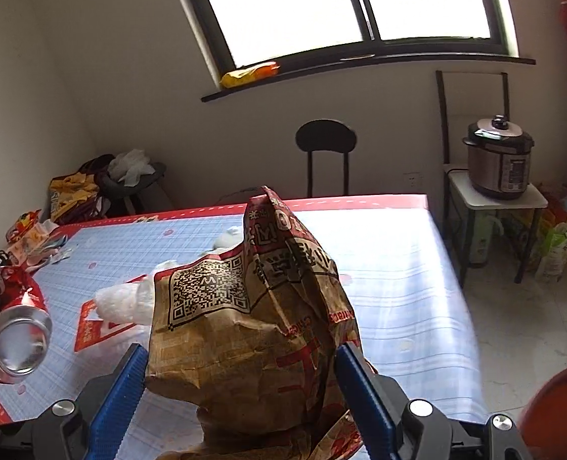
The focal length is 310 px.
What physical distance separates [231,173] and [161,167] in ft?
1.178

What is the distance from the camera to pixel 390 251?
1.501 feet

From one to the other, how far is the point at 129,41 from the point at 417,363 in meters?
1.645

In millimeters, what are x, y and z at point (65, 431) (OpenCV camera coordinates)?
(-55, 51, 52)

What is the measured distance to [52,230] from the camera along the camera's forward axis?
3.383ft

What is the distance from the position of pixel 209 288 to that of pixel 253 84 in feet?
4.254

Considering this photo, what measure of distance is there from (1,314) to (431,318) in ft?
1.371

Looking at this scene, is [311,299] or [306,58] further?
[306,58]

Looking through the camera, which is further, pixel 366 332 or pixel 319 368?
pixel 366 332

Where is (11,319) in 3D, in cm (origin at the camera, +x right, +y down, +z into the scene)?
(-20.1, 6.2, 15.8)

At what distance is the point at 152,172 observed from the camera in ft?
4.536

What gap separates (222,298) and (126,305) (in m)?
0.311

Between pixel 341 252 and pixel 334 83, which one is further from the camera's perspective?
pixel 334 83

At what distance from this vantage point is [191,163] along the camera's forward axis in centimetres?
153.7

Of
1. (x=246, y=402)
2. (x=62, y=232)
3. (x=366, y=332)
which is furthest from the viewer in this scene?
(x=62, y=232)

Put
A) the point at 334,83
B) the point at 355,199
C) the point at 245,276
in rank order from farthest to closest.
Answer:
the point at 334,83 → the point at 355,199 → the point at 245,276

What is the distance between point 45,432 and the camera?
0.158 feet

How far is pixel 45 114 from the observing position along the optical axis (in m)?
1.188

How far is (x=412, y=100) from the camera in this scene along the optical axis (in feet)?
3.930

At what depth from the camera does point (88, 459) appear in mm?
49

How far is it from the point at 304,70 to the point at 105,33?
1012 mm

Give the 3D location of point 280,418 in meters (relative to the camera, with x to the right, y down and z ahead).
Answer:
(0.001, 0.081, 0.117)

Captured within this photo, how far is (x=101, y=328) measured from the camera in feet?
1.297
